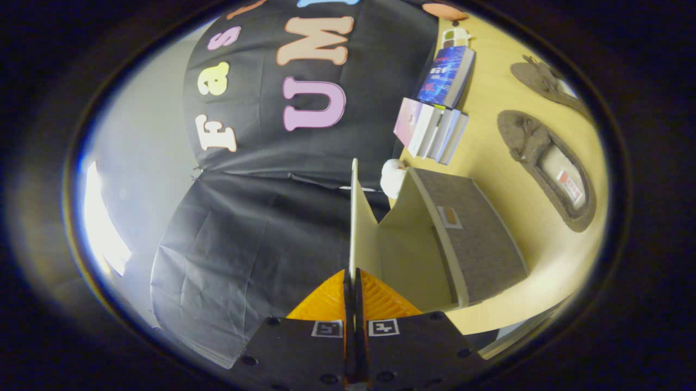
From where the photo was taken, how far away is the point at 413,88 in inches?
23.83

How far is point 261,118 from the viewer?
2.384 ft

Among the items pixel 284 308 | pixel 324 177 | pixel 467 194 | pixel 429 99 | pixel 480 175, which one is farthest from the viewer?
pixel 324 177

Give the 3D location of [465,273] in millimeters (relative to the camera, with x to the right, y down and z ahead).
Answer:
(113, 81, 138)

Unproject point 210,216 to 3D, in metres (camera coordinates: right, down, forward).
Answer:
(-0.728, 0.082, 0.703)

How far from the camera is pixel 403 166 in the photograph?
0.64 meters

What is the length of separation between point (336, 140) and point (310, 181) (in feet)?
1.01

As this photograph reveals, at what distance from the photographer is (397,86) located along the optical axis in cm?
60.7

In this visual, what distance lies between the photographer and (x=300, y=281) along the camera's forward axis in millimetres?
606

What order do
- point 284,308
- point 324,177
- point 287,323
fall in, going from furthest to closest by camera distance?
point 324,177 > point 284,308 > point 287,323

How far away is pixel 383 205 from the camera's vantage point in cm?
100.9

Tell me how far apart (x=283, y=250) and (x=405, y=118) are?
0.73 m

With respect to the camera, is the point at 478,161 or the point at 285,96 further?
the point at 285,96

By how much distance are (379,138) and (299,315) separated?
885mm

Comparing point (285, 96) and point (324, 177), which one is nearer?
point (285, 96)

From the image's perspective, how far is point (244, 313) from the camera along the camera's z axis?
459mm

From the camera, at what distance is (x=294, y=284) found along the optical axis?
1.943 feet

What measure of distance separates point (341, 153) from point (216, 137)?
797 mm

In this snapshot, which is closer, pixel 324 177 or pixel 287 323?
pixel 287 323

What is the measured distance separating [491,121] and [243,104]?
1011 mm

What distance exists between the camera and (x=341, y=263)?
0.69m

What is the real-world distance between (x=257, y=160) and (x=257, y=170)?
0.275 ft

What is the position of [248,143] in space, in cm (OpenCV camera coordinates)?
(-58.3, -38.3, 83.8)
